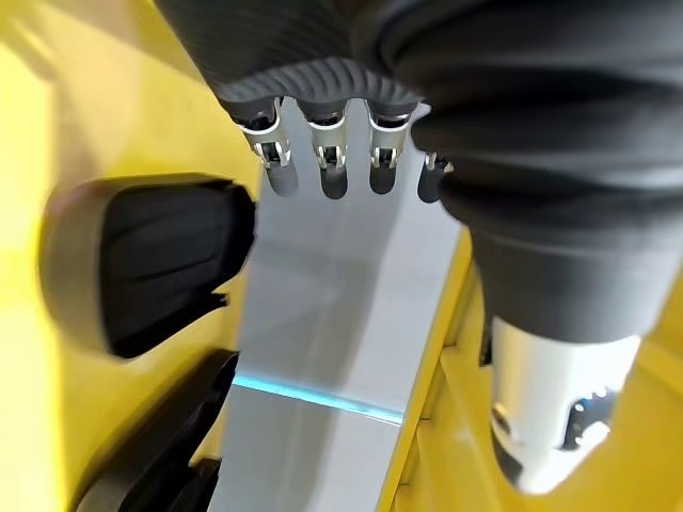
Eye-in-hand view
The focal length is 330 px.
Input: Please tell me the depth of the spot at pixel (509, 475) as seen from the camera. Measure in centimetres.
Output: About 8.5 cm
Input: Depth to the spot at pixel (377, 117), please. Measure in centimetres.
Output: About 15.3 cm
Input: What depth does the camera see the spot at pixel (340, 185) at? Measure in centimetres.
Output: About 22.0 cm
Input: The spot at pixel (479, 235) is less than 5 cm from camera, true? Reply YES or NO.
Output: NO
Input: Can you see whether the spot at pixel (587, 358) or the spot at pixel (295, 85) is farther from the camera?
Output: The spot at pixel (295, 85)
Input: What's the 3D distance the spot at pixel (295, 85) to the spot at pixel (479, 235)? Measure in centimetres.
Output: About 6.8 cm
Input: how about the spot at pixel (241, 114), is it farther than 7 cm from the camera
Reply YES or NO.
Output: YES
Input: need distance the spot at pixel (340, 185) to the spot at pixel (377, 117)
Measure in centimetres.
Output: About 7.1 cm
